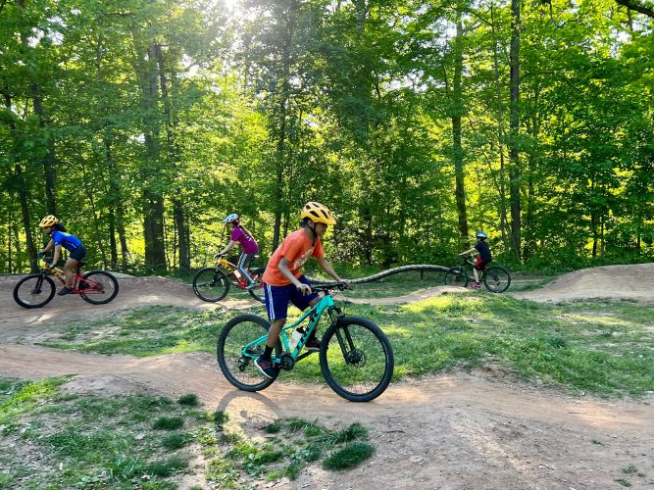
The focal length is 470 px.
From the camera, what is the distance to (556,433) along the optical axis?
14.9 feet

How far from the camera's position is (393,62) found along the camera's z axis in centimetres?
2330

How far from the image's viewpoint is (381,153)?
73.1 ft

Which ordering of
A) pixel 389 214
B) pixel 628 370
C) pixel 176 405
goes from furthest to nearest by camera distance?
pixel 389 214 > pixel 628 370 > pixel 176 405

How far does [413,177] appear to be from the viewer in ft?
72.9

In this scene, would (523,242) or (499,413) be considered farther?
(523,242)

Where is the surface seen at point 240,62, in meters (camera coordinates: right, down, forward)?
(-3.71, -7.92, 20.39)

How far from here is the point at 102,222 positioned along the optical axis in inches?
883

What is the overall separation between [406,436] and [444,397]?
1.31 m

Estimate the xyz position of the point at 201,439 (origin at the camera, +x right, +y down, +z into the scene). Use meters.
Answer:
(-1.28, 1.99, 4.84)

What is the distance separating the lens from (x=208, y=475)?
4.19 metres

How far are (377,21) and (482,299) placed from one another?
1745cm

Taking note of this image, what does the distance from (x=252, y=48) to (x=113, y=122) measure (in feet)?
21.1

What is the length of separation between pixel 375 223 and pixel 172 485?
776 inches

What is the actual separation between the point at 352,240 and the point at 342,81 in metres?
7.61

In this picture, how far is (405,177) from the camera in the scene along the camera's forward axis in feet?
72.8

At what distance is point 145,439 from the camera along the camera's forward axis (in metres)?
4.85

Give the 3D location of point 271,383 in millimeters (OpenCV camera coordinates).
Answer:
(-733, 1843, 6229)

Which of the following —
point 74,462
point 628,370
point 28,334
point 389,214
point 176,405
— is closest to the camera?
point 74,462

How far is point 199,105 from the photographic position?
21.3 meters

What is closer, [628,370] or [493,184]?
[628,370]

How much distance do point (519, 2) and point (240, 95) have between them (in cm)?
1348
